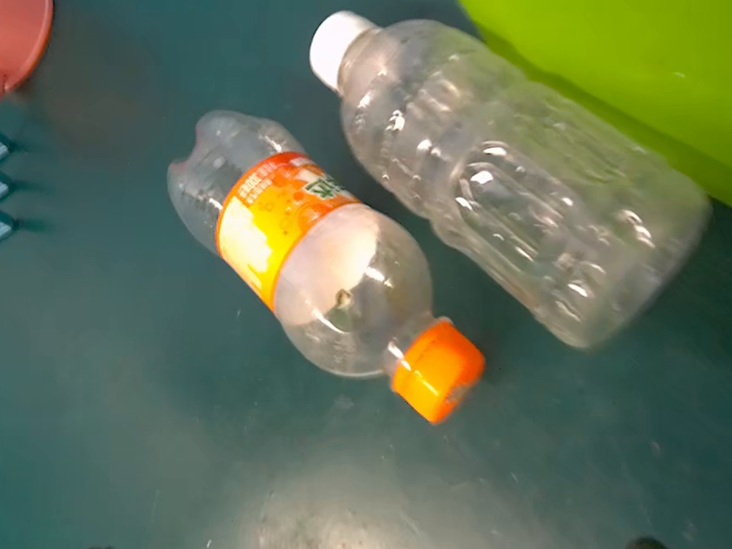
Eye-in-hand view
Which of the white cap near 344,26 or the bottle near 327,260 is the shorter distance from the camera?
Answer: The bottle is nearer.
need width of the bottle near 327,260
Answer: My estimate is 5.2 cm.
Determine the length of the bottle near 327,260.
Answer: Probably 15.5 cm.
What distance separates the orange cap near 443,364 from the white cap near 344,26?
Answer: Roughly 13.6 cm.
